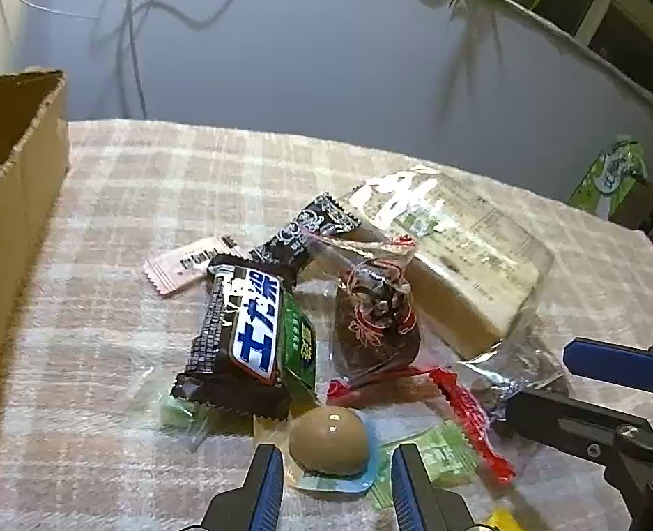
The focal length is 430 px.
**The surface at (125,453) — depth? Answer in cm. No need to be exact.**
12 centimetres.

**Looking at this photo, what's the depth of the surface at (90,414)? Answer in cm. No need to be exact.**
13 centimetres.

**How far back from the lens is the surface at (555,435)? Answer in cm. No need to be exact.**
12 centimetres.

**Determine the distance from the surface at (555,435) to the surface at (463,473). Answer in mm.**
40 millimetres.

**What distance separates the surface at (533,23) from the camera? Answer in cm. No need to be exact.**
64 centimetres.

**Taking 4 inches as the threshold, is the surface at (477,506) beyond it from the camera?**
Yep.

